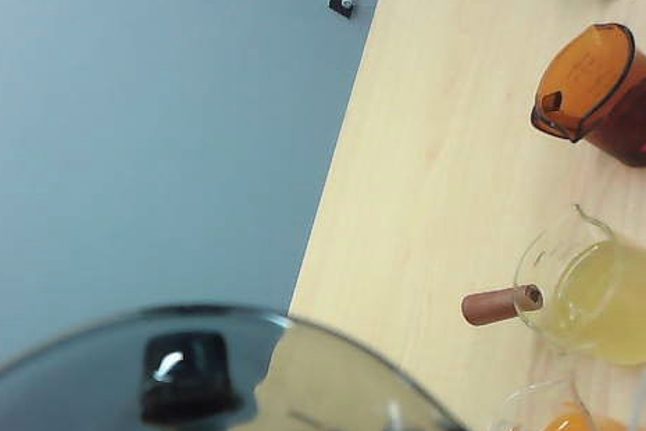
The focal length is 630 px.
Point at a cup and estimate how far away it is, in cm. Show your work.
Pixel: (577, 89)
Opposite edges: (599, 147), (637, 49)
Apparent size = sqrt((637 - 599)**2 + (147 - 49)**2) = 105 px
Real size ~ 5.4 cm
Depth = focal length * real size / apparent size = 630 * 5.4 / 105 = 32.4 cm
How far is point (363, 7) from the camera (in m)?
2.154
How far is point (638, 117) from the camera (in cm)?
32.3
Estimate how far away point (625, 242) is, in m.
0.301
